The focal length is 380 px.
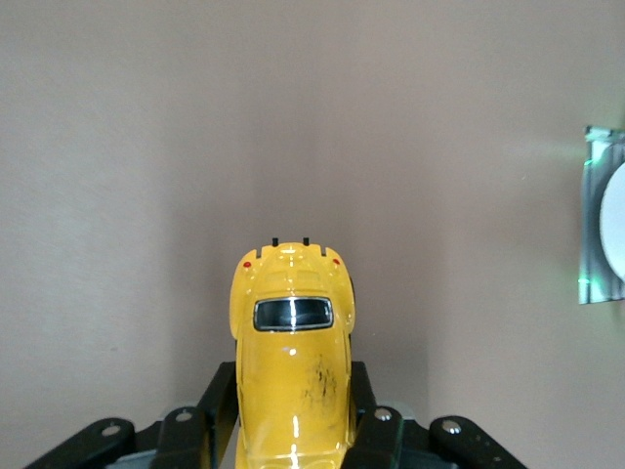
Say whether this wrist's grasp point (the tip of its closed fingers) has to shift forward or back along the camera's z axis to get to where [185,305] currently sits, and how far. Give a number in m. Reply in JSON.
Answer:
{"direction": "forward", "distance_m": 0.097}

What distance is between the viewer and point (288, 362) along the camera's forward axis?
0.12 metres

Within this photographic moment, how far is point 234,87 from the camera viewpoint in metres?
0.27

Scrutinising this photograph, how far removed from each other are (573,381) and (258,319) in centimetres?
42.1

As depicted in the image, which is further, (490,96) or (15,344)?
(490,96)

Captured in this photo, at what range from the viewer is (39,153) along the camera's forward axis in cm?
23.1

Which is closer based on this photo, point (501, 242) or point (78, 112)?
point (78, 112)

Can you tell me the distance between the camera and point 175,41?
25.8 centimetres

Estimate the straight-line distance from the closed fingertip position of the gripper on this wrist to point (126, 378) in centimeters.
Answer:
14.6

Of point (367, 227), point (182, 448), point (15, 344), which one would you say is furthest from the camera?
point (367, 227)

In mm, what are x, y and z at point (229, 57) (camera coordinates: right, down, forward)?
(-62, -131, 271)

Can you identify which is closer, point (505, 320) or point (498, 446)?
point (498, 446)

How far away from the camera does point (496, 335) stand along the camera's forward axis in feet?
1.18

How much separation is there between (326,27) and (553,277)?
0.33 meters

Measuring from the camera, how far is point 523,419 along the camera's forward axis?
1.227 ft

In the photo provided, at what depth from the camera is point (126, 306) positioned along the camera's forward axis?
0.816 feet

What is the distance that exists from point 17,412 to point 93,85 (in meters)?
0.21

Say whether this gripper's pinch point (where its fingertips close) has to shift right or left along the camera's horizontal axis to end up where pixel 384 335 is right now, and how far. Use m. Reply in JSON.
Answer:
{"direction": "right", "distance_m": 0.068}

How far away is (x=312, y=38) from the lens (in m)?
0.29

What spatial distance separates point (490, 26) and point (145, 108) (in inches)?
12.60

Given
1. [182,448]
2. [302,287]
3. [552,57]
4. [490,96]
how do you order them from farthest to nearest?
[552,57], [490,96], [302,287], [182,448]

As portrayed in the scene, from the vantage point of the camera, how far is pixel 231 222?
0.27 metres

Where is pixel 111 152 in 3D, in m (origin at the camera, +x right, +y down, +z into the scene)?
(-0.133, -0.056, 0.245)

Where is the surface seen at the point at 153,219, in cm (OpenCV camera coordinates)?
(-10.9, -1.3, 25.5)

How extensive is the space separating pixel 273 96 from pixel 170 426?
0.777ft

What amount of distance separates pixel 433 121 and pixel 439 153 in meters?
0.03

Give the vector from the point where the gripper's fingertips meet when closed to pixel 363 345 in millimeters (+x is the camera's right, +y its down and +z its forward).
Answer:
(50, 25, 146)
